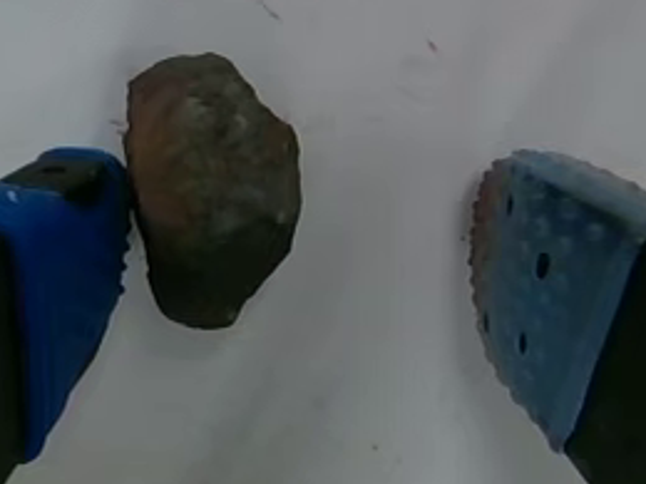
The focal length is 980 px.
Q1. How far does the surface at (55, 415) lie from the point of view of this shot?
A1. 11.8 cm.

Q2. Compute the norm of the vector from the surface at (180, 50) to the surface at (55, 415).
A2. 4.7 cm.

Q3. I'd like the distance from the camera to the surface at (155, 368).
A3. 12.4 cm.

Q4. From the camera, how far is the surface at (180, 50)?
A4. 11.2 cm.

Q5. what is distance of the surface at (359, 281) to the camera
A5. 12.2 cm.

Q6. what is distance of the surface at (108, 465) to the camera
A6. 12.8 cm.

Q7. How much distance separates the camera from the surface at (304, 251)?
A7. 12.1 cm.

